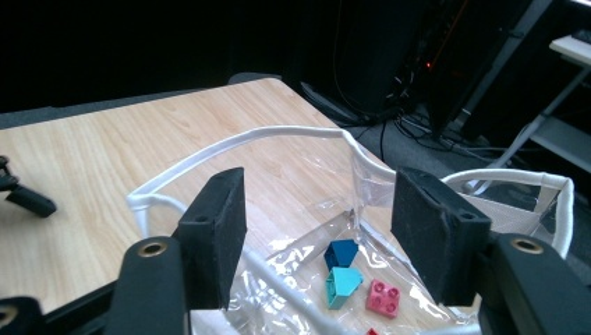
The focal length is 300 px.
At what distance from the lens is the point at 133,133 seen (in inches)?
17.69

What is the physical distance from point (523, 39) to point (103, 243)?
2030mm

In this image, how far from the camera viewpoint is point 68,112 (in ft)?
3.86

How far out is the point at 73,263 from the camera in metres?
0.30

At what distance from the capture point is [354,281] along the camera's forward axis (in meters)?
0.31

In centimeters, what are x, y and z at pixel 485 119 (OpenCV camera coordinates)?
(117.7, -29.7, 185.9)

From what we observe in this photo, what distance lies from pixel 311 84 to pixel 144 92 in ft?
2.90

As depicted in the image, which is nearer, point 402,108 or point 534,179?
point 534,179

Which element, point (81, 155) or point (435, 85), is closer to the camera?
point (81, 155)

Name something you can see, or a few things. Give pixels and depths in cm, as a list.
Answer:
- pink block (382, 296): 32.7 cm
- dark blue block (342, 253): 33.5 cm
- teal block (342, 285): 30.6 cm

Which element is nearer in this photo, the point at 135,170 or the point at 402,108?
the point at 135,170

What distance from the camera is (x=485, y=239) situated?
0.07 metres

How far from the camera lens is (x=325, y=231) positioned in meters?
0.39

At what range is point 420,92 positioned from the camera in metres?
1.99

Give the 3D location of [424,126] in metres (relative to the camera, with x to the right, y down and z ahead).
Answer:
(0.836, -0.266, 1.955)

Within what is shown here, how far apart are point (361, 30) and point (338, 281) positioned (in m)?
1.40

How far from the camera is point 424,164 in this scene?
5.524ft

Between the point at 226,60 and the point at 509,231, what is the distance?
1456mm
